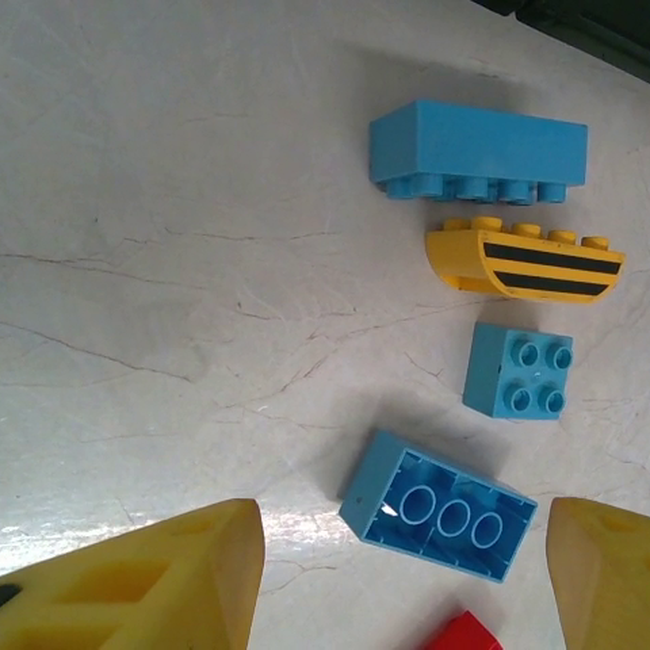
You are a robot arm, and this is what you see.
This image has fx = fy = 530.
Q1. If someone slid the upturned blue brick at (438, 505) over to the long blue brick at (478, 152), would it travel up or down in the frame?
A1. up

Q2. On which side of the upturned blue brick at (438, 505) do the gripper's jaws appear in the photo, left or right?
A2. left

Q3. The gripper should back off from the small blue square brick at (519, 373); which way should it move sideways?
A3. left

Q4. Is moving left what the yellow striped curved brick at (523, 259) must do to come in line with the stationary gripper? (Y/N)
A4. Y

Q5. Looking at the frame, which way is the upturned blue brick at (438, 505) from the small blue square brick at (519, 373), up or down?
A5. down

